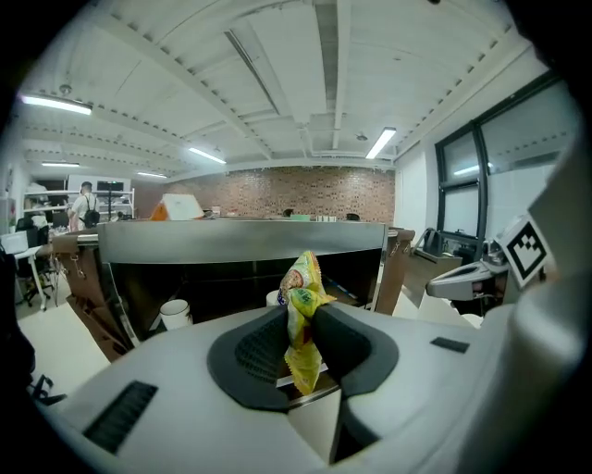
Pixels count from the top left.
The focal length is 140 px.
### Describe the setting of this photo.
It is an indoor workspace with a brick wall at the back and a white ceiling.

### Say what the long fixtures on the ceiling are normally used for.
lighting the room

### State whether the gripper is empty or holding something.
holding something

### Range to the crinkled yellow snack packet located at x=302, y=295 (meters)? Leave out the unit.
0.10

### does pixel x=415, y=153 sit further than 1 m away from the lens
Yes

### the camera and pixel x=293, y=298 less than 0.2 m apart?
Yes

